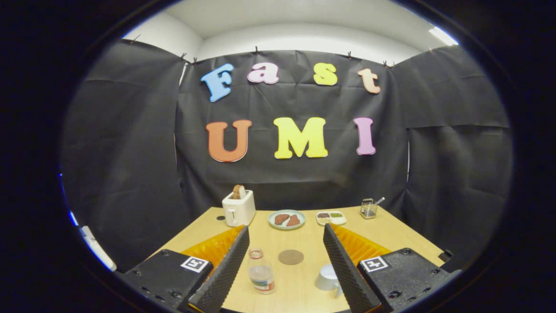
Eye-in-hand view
Q1. Range to the spot at pixel x=163, y=210?
A1. 76.6 centimeters

Q2. Tell me how far into the scene the spot at pixel x=258, y=176 sits, measured from the camera.
A2. 97.4 centimeters

Q3. Point to the round brown coaster. It may not be in the frame, in which case answer "None".
A3. x=290, y=257

Q4. How far does the camera sit from the plate at x=287, y=219? It may not be in the frame, in which case answer "None".
A4. 75.3 centimeters

Q5. Camera-to-bottle range? It may not be in the frame, in which case answer "None".
A5. 24.5 centimeters

